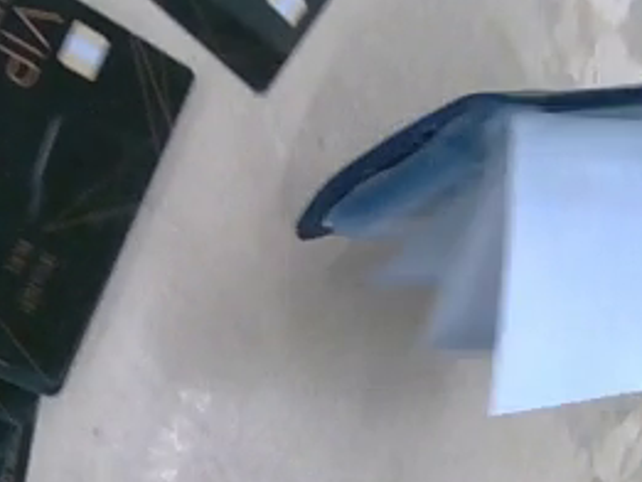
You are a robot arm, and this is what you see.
Judging by eye, pixel <185, 244> is 29 centimeters from the camera.
Judging by eye, pixel <493, 148> is 22 centimeters from the camera.
Judging by eye, pixel <554, 252> is 22 centimeters from the camera.
Judging by eye, pixel <488, 141> is 22 centimeters from the camera.
Judging by eye, pixel <276, 79> is 31 centimeters from the camera.
